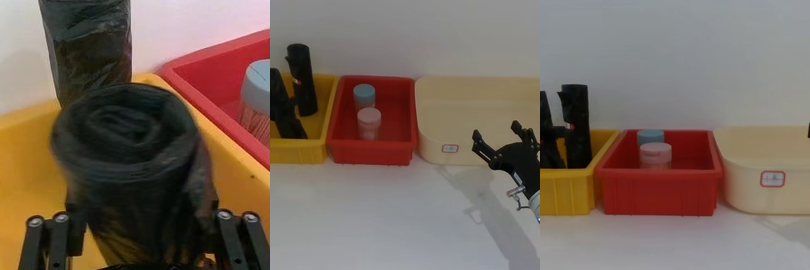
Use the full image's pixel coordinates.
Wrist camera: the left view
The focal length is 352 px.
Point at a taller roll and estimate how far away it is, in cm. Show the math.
Position in the image: (86, 36)
Endpoints: (48, 47), (130, 31)
Size in pixels = sqrt((130 - 48)^2 + (47 - 31)^2) = 84 px
Physical size ≈ 4.5 cm
Depth = focal length * physical size / size in pixels = 352 * 4.5 / 84 = 18.9 cm
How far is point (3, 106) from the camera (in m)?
0.252
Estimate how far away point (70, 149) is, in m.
0.113
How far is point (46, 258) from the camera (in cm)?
13.7
